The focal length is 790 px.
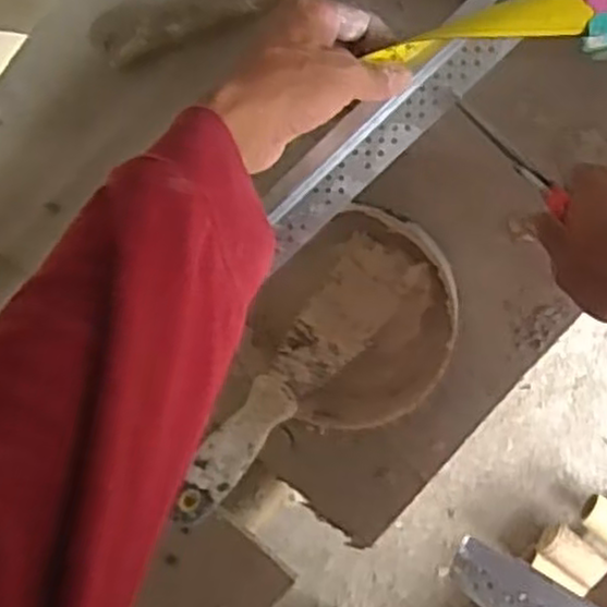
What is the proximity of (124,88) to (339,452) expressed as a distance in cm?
29.5

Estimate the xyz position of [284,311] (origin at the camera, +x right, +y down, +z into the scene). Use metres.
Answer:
(-0.012, 0.004, 0.563)

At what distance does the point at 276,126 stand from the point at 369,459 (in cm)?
28.0

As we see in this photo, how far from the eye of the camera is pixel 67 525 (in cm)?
26.9

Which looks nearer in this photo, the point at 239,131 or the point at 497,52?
the point at 239,131

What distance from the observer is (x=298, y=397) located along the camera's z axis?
0.536m

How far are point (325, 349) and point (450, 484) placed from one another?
1631 mm

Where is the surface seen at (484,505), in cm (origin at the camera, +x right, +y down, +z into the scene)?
(45.5, 49.5, 203.4)

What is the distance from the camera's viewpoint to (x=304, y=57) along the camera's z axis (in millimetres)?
375

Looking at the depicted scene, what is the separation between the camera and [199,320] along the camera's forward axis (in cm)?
33.3

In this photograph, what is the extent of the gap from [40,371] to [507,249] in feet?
1.070

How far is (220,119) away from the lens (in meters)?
0.352

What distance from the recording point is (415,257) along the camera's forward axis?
0.505 m

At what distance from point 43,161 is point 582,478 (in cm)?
165.6

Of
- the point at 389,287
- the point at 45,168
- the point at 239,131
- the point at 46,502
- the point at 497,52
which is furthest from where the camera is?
the point at 45,168

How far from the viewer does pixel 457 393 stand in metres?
0.546

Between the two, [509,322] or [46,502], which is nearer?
[46,502]

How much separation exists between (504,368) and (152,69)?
0.316 meters

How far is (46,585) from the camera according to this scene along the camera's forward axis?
10.26 inches

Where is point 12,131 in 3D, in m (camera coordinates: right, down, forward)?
(-0.203, -0.123, 0.569)

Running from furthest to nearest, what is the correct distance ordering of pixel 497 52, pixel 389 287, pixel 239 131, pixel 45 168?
pixel 45 168
pixel 389 287
pixel 497 52
pixel 239 131

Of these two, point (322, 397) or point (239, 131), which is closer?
point (239, 131)

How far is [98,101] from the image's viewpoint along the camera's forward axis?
55.2cm
